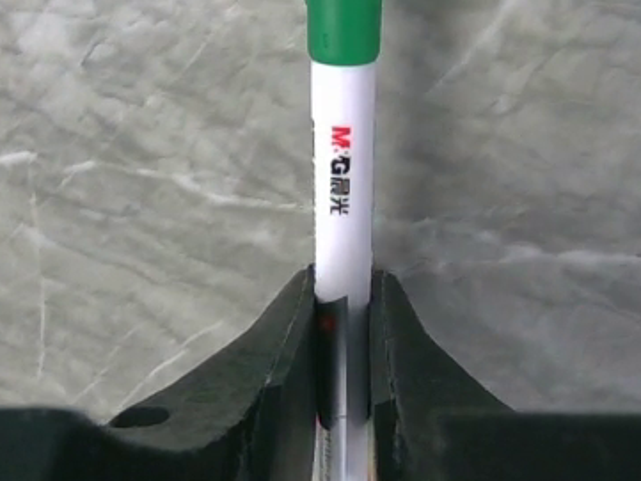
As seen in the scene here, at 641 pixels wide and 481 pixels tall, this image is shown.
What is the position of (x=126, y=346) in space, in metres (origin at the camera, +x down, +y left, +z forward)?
(0.027, 0.048, 0.181)

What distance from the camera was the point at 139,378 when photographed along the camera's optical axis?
18.6 centimetres

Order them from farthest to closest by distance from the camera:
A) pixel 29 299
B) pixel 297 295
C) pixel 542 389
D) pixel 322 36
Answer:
pixel 29 299, pixel 542 389, pixel 297 295, pixel 322 36

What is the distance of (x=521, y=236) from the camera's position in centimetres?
13.6

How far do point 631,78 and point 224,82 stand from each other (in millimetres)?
75

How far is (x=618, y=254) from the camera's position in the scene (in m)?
0.132

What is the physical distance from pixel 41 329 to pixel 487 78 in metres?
0.130

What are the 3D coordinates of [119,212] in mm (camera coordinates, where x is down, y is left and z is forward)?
(-7, 45, 159)

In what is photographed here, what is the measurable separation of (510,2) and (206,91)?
6.0cm

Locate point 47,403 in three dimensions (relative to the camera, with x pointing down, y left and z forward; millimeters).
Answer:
(45, 75, 200)

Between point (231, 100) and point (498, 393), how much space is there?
8.0cm

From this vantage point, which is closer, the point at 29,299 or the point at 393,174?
the point at 393,174

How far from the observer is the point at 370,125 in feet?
0.360

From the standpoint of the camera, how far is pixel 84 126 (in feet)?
0.492

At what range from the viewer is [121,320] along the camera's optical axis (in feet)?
0.579

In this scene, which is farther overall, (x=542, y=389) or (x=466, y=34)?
(x=542, y=389)

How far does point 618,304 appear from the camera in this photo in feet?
0.452

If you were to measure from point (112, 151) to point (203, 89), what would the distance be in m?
0.027

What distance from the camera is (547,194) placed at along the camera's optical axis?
13.0cm

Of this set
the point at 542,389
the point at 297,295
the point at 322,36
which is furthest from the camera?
the point at 542,389

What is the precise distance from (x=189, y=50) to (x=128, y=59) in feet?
0.044

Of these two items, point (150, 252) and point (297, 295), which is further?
point (150, 252)

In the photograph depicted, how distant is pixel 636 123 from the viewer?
119mm
